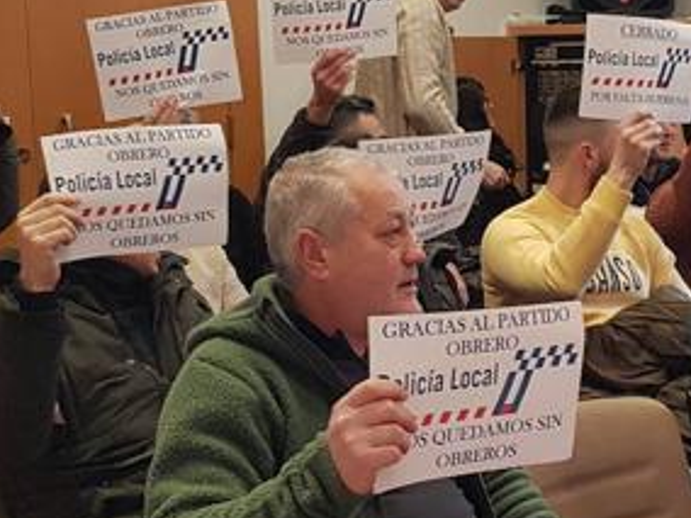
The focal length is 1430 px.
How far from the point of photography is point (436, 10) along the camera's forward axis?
17.0ft

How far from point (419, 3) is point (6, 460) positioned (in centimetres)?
316

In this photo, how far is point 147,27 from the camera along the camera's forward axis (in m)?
3.38

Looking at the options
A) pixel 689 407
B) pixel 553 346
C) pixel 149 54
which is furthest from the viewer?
pixel 149 54

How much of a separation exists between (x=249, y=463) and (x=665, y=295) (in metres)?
1.90

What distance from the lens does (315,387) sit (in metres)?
1.80

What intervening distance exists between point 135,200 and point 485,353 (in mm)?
1041

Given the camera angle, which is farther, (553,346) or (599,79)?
(599,79)

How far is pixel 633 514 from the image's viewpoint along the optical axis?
8.04ft

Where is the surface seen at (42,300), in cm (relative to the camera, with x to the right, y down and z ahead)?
(-47, 7, 227)

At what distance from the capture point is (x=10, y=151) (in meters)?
3.59

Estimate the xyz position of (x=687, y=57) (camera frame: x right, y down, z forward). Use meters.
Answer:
(0.79, -0.47, 3.28)

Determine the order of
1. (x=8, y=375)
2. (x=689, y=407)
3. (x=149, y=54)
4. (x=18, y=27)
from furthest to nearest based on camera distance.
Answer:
(x=18, y=27) → (x=149, y=54) → (x=689, y=407) → (x=8, y=375)

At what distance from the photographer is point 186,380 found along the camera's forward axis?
1.77 meters

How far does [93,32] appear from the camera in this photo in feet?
10.8

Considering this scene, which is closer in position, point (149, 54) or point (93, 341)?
point (93, 341)

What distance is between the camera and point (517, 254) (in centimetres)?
316

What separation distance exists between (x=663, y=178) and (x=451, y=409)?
2.98 m

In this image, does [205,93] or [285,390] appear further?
[205,93]

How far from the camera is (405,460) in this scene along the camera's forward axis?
153 cm

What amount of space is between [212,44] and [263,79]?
2.27 m

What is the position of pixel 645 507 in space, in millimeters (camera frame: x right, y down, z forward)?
(527, 437, 2465)

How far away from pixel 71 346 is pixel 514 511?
938 millimetres
